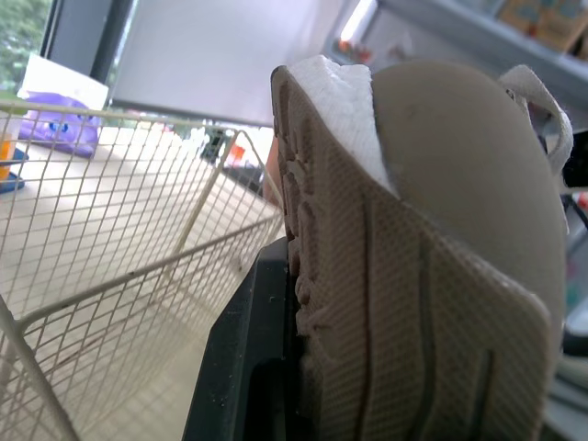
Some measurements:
* **the sole at pixel 386,302 camera range:** 6 cm
* **distance camera to pixel 427,234:** 5 cm
* **pixel 223,343 distance from lens:** 6 cm
* **distance between pixel 320,105 and the sole at pixel 386,302:** 3 cm
* **lens-to-pixel 415,288 distance:** 5 cm
* **far object pixel 133,16 vs pixel 298,292:** pixel 133,16
